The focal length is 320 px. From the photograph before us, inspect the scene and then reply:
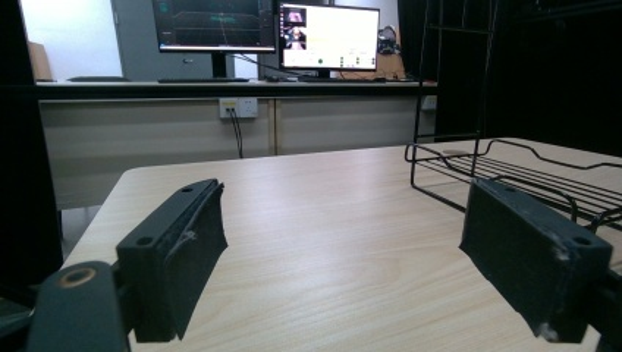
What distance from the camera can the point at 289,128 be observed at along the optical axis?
152.1 cm

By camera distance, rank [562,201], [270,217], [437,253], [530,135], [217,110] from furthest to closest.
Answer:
[217,110]
[530,135]
[562,201]
[270,217]
[437,253]

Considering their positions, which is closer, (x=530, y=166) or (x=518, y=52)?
(x=530, y=166)

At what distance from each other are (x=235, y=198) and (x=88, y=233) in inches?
5.47

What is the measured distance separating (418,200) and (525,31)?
3.830 ft

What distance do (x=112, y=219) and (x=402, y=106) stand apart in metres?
1.506

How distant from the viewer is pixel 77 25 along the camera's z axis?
339.4cm

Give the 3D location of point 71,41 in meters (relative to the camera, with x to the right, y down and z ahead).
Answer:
(-2.605, -1.461, 3.426)

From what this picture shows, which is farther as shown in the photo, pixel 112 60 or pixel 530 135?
pixel 112 60

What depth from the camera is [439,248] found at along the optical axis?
25.9cm

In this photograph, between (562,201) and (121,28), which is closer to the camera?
(562,201)

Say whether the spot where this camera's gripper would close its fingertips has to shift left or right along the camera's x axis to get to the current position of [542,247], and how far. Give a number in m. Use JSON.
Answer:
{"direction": "right", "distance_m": 0.036}

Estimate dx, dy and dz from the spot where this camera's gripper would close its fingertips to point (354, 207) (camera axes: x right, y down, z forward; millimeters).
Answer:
(36, 26, 227)

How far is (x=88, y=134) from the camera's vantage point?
1185 millimetres

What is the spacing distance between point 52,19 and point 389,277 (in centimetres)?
451.4

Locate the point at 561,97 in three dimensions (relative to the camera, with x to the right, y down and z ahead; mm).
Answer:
(843, -266, 1065)

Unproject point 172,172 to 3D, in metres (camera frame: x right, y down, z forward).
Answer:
(-0.197, -0.006, 0.450)

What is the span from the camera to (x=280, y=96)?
135.5 centimetres

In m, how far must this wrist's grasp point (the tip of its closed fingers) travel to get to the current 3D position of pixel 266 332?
0.104

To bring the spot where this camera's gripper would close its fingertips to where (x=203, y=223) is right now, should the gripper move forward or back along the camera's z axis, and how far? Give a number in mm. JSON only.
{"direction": "back", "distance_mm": 36}

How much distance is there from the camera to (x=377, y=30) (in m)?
1.754

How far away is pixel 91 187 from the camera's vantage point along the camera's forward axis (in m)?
1.240

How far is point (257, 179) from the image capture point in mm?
427

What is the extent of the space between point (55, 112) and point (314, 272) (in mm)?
1310

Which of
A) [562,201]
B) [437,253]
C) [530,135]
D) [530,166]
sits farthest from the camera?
[530,135]

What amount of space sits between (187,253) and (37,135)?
3.700ft

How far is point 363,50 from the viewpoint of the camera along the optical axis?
178.0 centimetres
